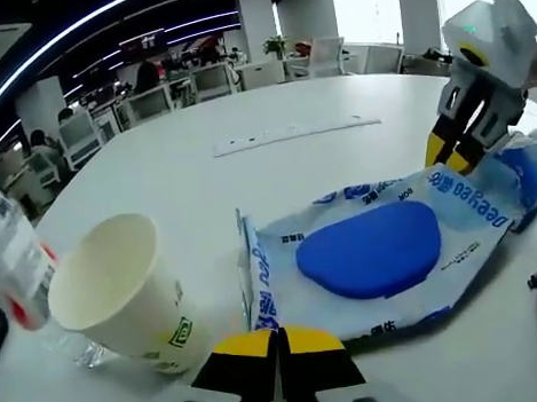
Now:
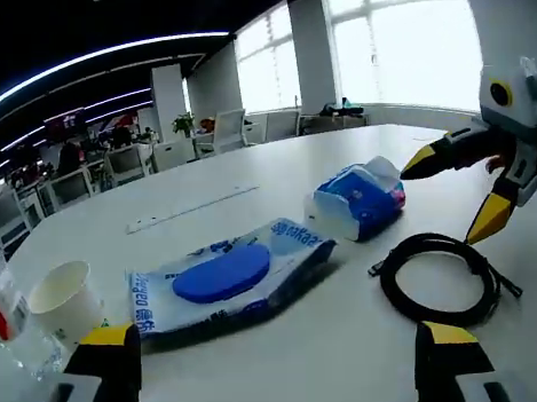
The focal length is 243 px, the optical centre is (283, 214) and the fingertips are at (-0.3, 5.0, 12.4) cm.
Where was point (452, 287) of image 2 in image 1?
out of view
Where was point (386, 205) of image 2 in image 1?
out of view
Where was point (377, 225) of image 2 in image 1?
[531, 215]
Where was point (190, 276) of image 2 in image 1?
[326, 243]
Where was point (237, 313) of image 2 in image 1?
[409, 325]
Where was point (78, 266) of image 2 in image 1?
[141, 228]
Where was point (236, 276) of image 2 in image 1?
[401, 257]
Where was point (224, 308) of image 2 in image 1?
[392, 317]
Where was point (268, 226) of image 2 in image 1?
[424, 174]
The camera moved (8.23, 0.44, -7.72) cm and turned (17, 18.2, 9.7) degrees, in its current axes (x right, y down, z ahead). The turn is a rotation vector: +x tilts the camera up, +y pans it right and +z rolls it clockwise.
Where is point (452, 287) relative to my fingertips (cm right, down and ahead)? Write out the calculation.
Match in image 1: out of view, so can't triangulate
Depth by eye ≈ 19.3 cm
Right of the camera ≈ 17.0 cm
Down from the camera ≈ 7.3 cm
From the fingertips = (right, down, depth) - fingertips = (17.0, 7.3, 19.3) - (-0.3, 5.0, 12.4) = (17.3, 2.3, 6.9) cm
Is that point where the fingertips would close? no
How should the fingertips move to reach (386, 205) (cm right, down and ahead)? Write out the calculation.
Match in image 1: out of view, so can't triangulate
Depth by eye ≈ 31.1 cm
Right of the camera ≈ 14.0 cm
Down from the camera ≈ -1.3 cm
From the fingertips = (right, down, depth) - fingertips = (14.0, -1.3, 31.1) - (-0.3, 5.0, 12.4) = (14.3, -6.3, 18.7) cm
Is that point where the fingertips would close? no
